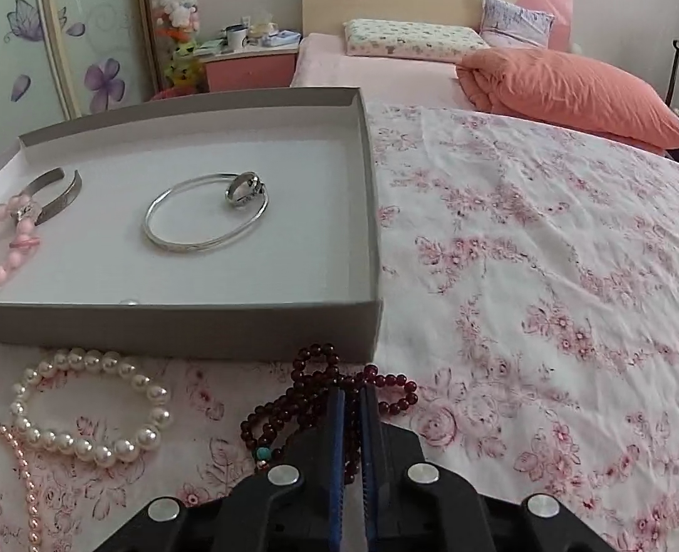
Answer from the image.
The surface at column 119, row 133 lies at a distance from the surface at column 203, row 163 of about 10.7 cm.
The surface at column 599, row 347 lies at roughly 14.7 cm from the camera.
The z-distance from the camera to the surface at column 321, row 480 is 7.6 cm.
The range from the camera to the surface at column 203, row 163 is 24.7 cm.
